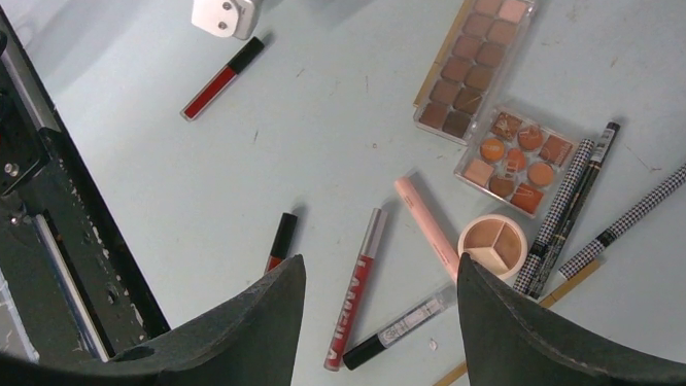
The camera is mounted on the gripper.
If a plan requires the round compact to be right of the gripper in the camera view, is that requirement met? Yes.
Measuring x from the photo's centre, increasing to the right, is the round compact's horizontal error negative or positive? Positive.
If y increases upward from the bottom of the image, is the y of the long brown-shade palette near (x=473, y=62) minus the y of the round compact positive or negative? Positive.
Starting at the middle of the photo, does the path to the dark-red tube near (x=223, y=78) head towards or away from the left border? Towards.
